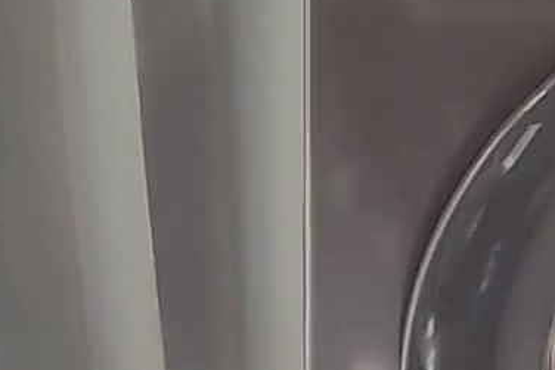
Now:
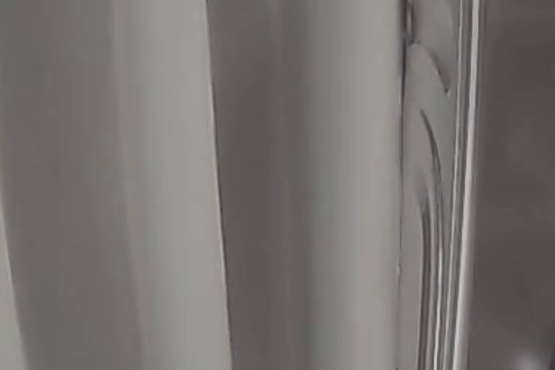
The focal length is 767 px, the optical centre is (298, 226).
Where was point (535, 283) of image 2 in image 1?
[374, 258]
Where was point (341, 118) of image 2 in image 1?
[263, 109]
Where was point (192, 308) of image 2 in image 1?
[128, 286]
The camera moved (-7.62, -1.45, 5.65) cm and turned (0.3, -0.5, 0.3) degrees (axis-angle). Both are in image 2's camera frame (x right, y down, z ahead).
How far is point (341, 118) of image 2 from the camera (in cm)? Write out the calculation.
Match in image 1: (263, 109)
Lens distortion: small
Without the rotation = (263, 109) rotated by (-0.3, 0.5, -0.3) degrees = (269, 113)
Parallax in x = 269 - 341 = -72 px
Pixels from centre = 269 - 298 = -29 px
Depth = (focal length * move right - pixels from centre * move ahead) / parallax = (767 * (-7.62) - (-29) * 5.65) / (-72) = (-5844.54 - (-163.85)) / (-72) = -5680.69 / (-72) = 78.9 cm
